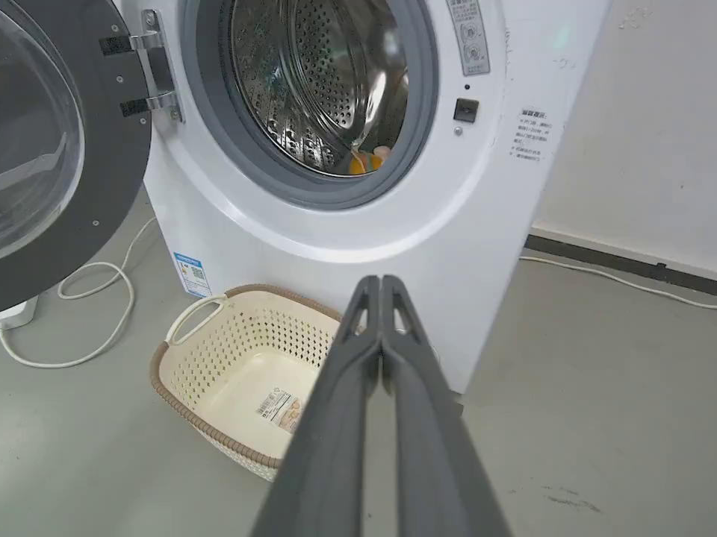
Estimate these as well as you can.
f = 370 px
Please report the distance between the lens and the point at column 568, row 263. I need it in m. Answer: Approx. 0.944 meters
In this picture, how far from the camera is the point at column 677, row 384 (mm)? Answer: Approx. 671 millimeters
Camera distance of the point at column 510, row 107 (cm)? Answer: Approx. 33.7 centimeters
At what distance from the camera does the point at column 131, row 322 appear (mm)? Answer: Approx. 780 millimeters
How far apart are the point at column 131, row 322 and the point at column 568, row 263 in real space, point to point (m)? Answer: Approx. 1.055 meters
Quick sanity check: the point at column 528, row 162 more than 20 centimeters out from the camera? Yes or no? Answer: Yes
